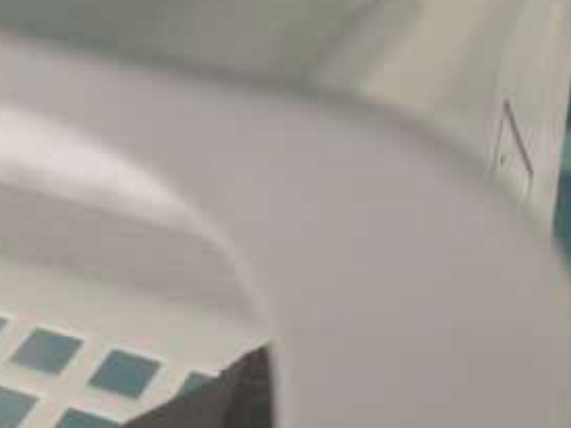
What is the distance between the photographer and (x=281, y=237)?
0.081 metres

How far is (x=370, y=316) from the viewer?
0.082 metres

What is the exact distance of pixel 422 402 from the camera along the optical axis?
0.084m

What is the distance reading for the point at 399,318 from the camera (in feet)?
0.269
